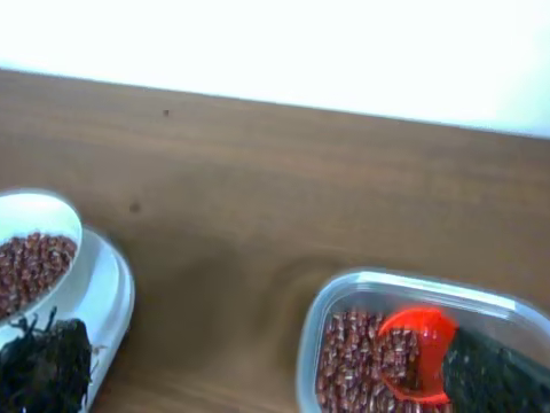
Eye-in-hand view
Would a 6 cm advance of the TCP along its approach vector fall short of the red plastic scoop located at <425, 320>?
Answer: yes
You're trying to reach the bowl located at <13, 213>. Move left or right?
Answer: left
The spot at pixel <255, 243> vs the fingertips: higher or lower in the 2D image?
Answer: higher
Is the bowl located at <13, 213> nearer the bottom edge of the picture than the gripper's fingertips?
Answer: no
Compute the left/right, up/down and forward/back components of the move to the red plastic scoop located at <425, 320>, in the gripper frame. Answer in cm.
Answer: right 10.4, down 10.6 and forward 12.8
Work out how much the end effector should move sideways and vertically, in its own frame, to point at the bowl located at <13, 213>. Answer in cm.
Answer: left 21.1 and down 5.8
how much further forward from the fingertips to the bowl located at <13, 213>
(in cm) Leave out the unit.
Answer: 19.4
